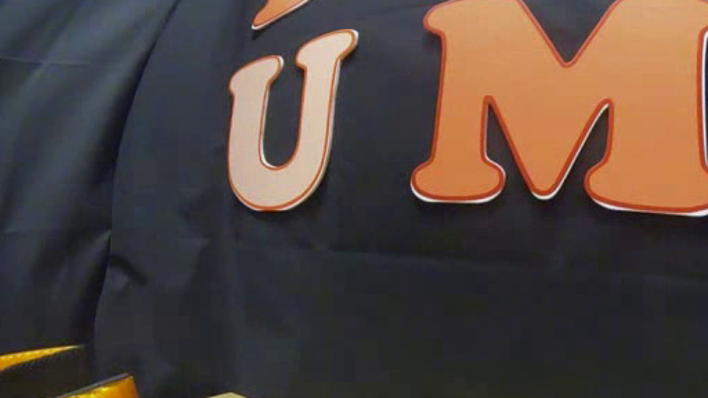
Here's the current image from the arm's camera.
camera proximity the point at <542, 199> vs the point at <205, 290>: point at <542, 199>
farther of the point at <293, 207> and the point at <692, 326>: point at <293, 207>
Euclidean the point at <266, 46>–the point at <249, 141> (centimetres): 18.7
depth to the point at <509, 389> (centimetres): 43.0
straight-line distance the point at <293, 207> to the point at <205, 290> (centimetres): 28.5
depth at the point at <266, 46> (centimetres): 71.7
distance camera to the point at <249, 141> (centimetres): 70.5
